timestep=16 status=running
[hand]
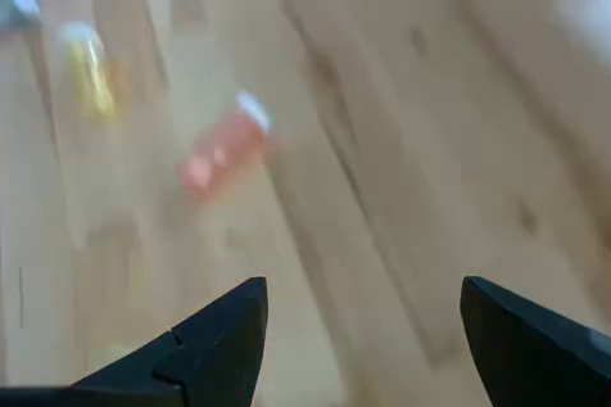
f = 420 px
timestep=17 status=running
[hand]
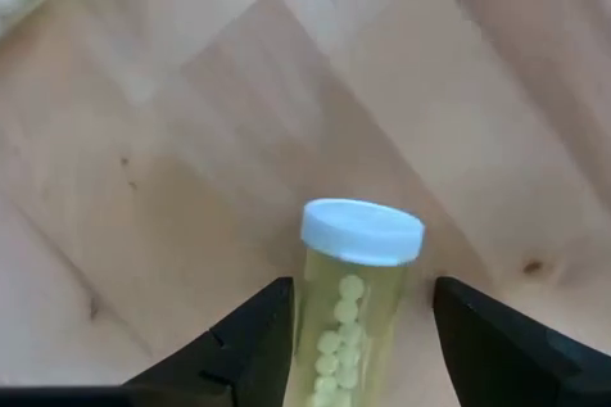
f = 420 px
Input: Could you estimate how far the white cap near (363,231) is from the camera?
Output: About 9.1 cm from the camera.
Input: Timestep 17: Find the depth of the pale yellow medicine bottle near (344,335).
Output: Roughly 10.2 cm from the viewpoint.
